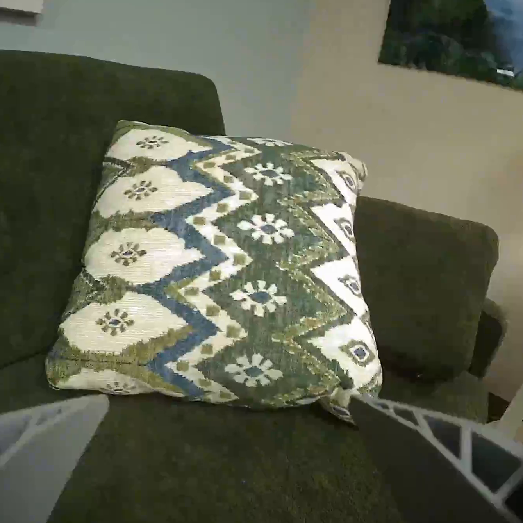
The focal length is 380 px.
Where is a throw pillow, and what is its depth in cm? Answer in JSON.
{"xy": [217, 267], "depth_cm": 41.7}
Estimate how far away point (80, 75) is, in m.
0.555
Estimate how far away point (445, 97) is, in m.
1.295
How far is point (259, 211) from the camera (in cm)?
44.4
